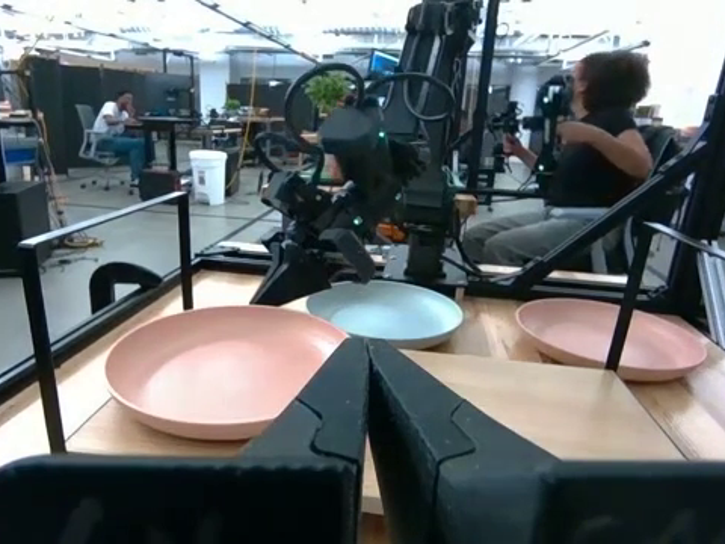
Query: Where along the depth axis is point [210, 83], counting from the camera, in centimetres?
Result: 450.6
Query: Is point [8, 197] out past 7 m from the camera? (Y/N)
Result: N
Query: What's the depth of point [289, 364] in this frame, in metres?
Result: 0.423
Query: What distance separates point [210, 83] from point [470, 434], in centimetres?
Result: 500.2
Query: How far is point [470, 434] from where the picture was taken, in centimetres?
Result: 6.5
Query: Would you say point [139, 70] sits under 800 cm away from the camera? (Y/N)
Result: Y
